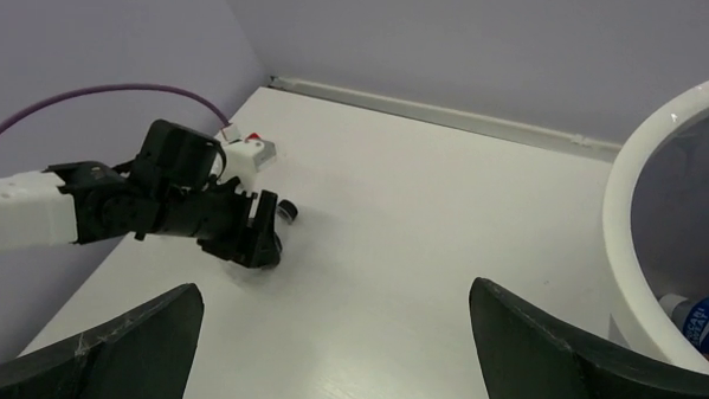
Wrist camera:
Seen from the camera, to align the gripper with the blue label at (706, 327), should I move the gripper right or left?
Right.
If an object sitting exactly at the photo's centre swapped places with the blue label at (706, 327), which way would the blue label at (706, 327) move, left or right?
Left.
